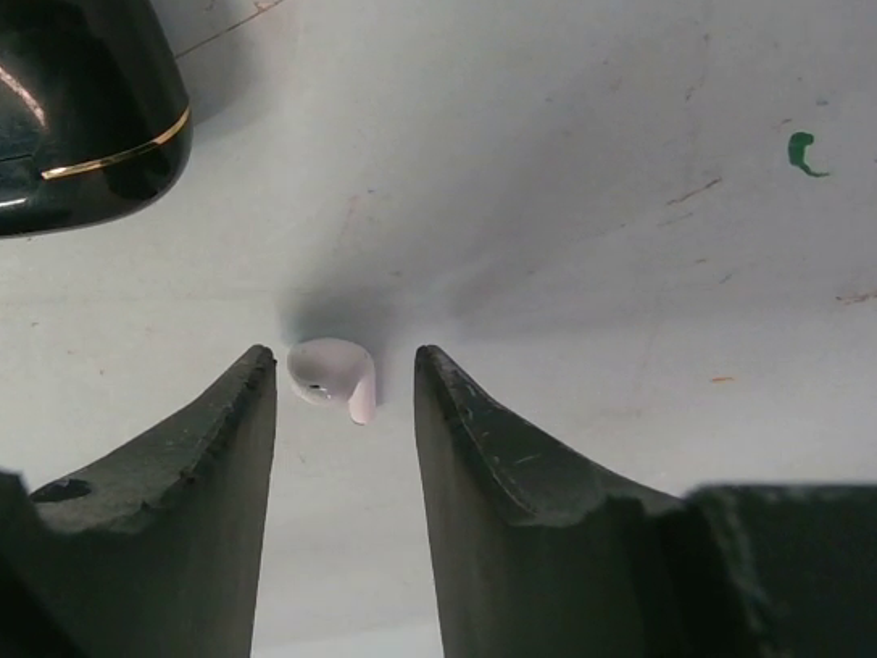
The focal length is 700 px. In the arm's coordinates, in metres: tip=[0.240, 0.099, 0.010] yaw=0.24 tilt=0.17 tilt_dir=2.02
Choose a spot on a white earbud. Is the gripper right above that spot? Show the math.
White earbud: at (331, 366)
Going straight down, the gripper lands at: (341, 339)
Offset right in the picture ≈ -0.002 m
Offset up in the picture ≈ -0.006 m
Picture right, in the arm's axes = (cos(yaw), sin(yaw)) = (cos(0.24), sin(0.24)) = (0.971, 0.238)
Picture up, in the arm's axes = (-sin(yaw), cos(yaw)) = (-0.238, 0.971)
Move = offset right * picture right + offset up * picture up = -0.002 * (0.971, 0.238) + (-0.006) * (-0.238, 0.971) = (-0.001, -0.006) m
Goal = tip + move = (0.240, 0.099) + (-0.001, -0.006) = (0.239, 0.093) m
Length of the move = sqrt((-0.001)^2 + (-0.006)^2) = 0.006 m
Lined up (within 0.02 m)? 0.006 < 0.02, so yes
